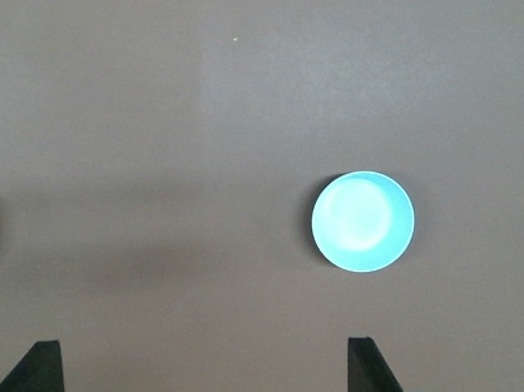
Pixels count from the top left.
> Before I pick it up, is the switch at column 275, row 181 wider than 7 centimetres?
Not in view.
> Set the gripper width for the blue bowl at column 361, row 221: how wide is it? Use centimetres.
Roughly 12.2 centimetres.
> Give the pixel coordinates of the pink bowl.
Not in the image.
